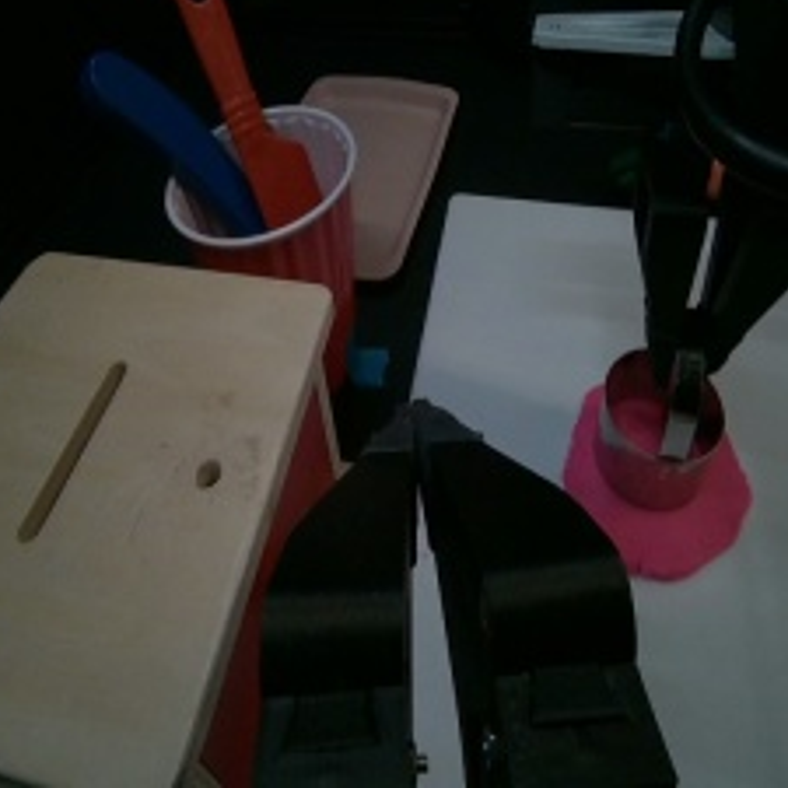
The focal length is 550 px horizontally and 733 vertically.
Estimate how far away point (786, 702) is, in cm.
21.7
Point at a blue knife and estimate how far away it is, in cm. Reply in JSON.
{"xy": [148, 120], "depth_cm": 25.7}
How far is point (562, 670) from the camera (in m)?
0.07
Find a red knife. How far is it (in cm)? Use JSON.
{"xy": [208, 36], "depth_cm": 27.5}
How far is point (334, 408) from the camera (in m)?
0.32
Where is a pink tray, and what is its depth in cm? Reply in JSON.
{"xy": [394, 155], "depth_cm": 45.4}
